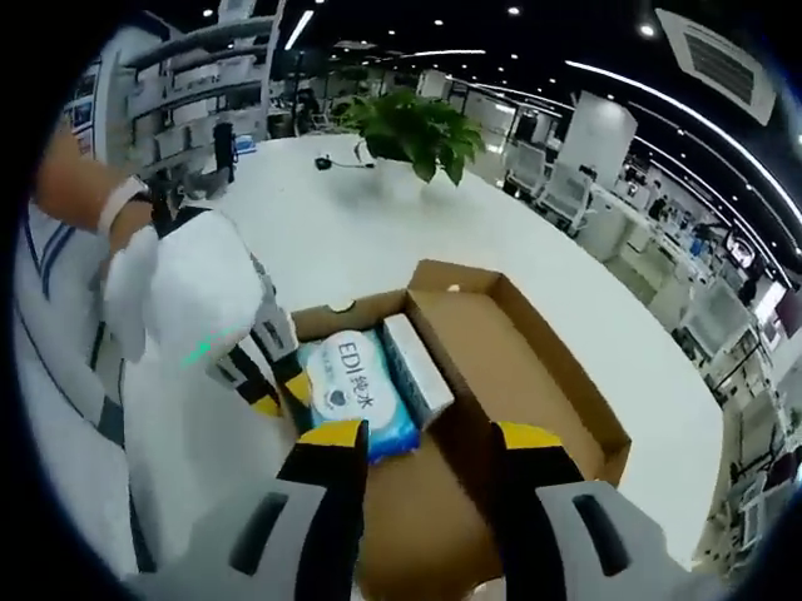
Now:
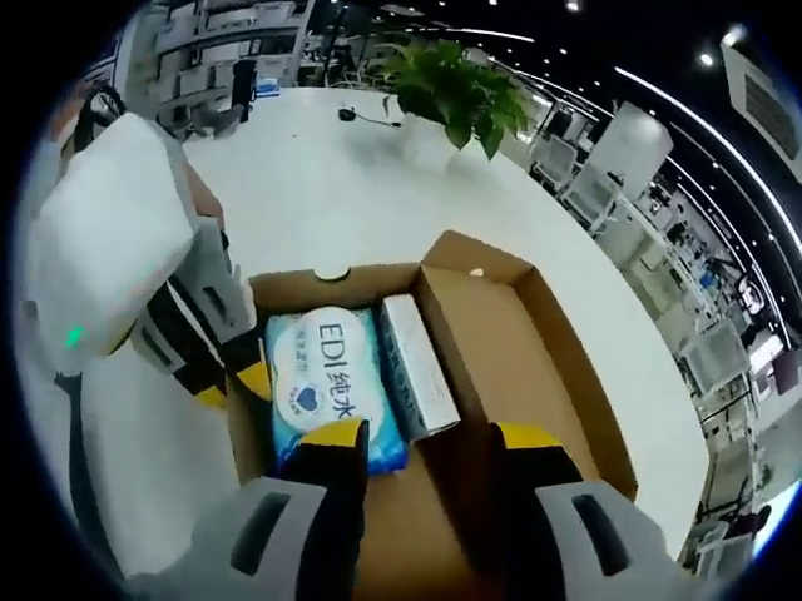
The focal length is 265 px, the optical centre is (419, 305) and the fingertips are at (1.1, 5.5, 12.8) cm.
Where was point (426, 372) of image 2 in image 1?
[425, 370]
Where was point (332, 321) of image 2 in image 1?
[347, 340]
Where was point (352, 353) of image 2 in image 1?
[366, 362]
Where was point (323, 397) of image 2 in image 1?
[349, 395]
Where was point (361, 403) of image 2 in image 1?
[378, 396]
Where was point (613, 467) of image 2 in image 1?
[606, 431]
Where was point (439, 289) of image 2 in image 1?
[425, 307]
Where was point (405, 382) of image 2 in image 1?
[409, 379]
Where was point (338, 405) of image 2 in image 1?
[361, 399]
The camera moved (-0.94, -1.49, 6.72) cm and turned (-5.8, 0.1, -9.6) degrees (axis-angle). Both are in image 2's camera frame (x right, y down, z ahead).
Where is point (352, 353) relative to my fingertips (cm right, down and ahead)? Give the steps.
Same point in image 1: (366, 362)
Lens distortion: small
Without the rotation = (366, 362) rotated by (5.8, -0.1, 9.6) degrees = (360, 325)
Parallax in y = 325 − 353 = -28 px
Pixels from centre = 325 − 305 = 20 px
Depth = (focal length × move down − pixels from centre × move ahead) ÷ parallax = (265 × (-1.49) − 20 × 6.72) ÷ (-28) = (-394.85 − 134.4) ÷ (-28) = -529.25 ÷ (-28) = 18.9 cm
Right of the camera ≈ -5.0 cm
Down from the camera ≈ 3.6 cm
Offset = (right, down, depth) − fingertips = (-5.0, 3.6, 18.9) − (1.1, 5.5, 12.8) = (-6.1, -1.9, 6.1) cm
Between the fingers? no
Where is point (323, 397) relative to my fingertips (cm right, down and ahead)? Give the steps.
Same point in image 1: (349, 395)
Lens distortion: small
Without the rotation = (349, 395) rotated by (5.8, -0.1, 9.6) degrees = (339, 354)
Parallax in y = 354 − 397 = -43 px
Pixels from centre = 354 − 305 = 49 px
Depth = (focal length × move down − pixels from centre × move ahead) ÷ parallax = (265 × (-1.49) − 49 × 6.72) ÷ (-43) = (-394.85 − 329.28) ÷ (-43) = -724.13 ÷ (-43) = 16.8 cm
Right of the camera ≈ -6.7 cm
Down from the camera ≈ 6.4 cm
Offset = (right, down, depth) − fingertips = (-6.7, 6.4, 16.8) − (1.1, 5.5, 12.8) = (-7.8, 0.9, 4.0) cm
Between the fingers? no
